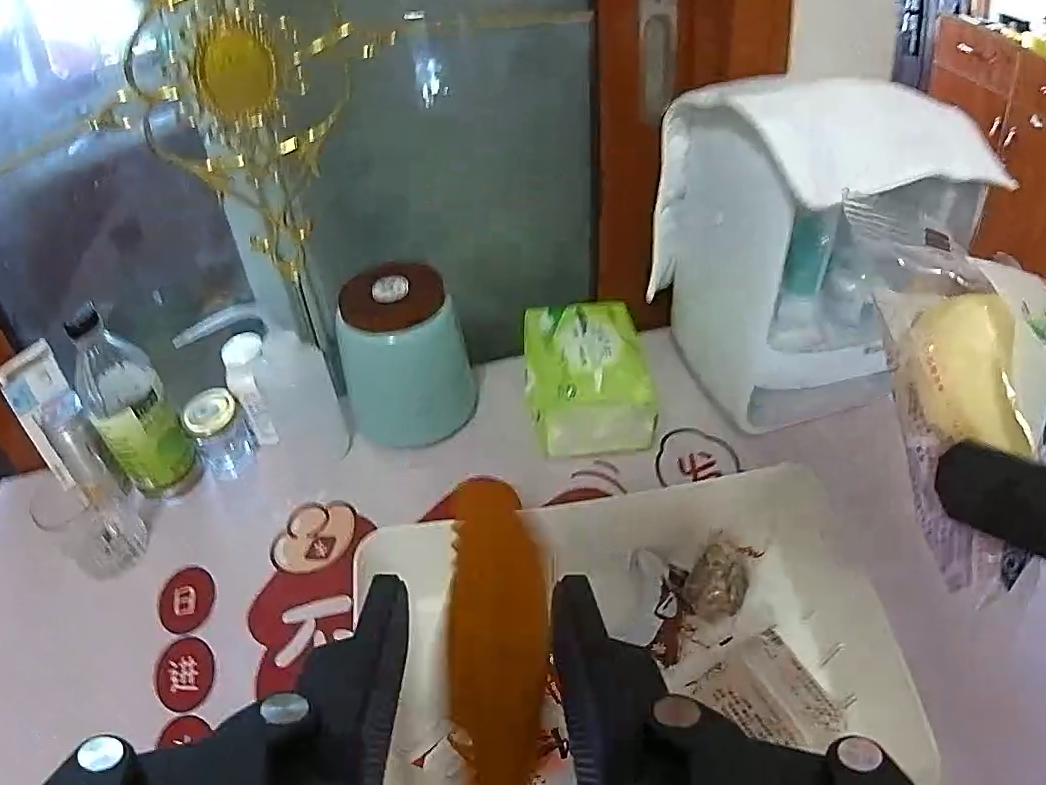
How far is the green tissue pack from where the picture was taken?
484 mm
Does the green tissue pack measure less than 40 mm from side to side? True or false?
False
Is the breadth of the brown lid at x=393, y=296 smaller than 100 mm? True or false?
True
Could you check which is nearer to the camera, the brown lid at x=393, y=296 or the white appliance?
The white appliance
